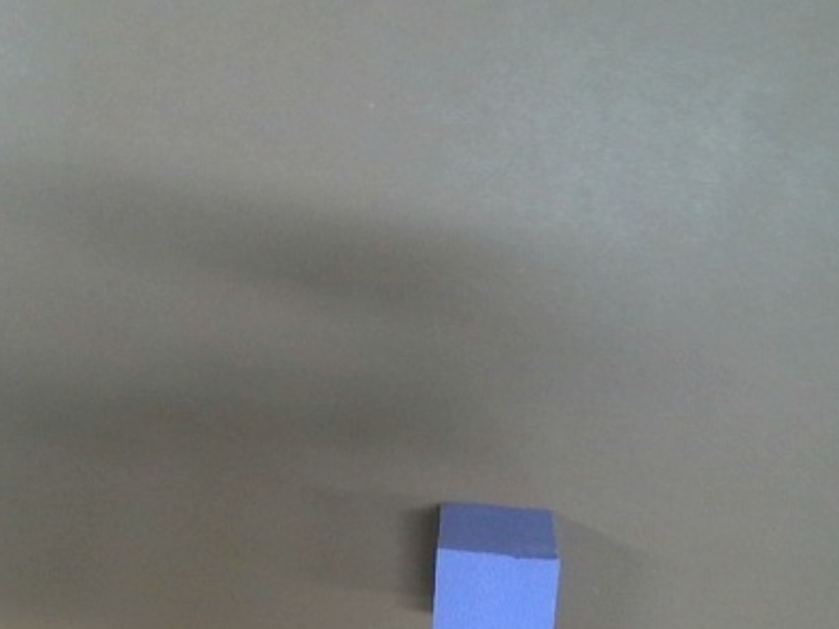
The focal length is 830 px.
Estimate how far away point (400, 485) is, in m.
0.462
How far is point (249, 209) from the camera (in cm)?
44.0
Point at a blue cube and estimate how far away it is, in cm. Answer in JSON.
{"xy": [493, 553], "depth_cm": 40.1}
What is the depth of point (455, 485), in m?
0.457
